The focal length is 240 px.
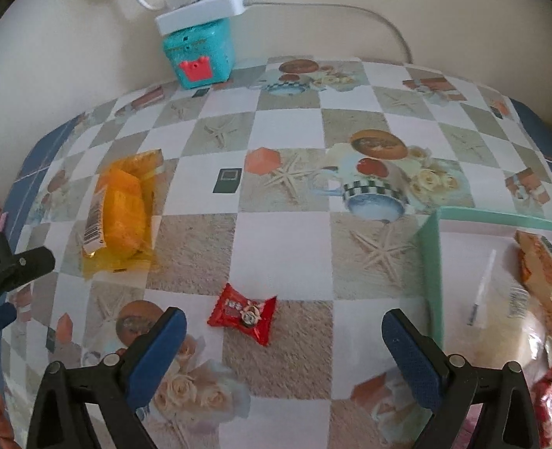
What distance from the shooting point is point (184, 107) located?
25.6 cm

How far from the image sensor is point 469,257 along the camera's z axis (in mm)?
131

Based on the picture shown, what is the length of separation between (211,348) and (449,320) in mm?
154

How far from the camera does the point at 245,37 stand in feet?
0.885

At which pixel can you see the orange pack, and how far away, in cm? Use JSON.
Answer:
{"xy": [123, 214], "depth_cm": 14.7}

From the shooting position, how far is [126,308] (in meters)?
0.147

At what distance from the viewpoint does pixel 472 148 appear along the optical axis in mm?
182

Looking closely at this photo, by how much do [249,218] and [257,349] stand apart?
0.289ft

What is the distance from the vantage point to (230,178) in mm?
188

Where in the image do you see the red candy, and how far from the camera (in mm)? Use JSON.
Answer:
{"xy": [244, 312], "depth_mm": 124}

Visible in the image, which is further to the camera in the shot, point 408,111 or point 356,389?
point 408,111

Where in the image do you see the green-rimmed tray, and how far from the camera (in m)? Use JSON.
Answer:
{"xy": [432, 269], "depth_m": 0.119}

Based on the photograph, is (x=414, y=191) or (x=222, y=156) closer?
(x=414, y=191)

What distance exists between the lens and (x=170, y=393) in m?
0.116

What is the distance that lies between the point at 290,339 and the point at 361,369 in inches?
1.83

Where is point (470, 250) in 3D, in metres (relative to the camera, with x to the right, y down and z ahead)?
(0.143, 0.017, 0.133)

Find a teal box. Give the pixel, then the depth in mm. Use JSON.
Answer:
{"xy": [200, 55], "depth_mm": 229}

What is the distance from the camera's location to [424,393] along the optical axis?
0.056 meters

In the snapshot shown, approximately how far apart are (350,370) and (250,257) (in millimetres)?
95

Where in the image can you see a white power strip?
[200,8]

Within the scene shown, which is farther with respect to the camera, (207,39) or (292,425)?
(207,39)

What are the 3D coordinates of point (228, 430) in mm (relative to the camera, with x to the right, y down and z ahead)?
(-30, 123, 103)
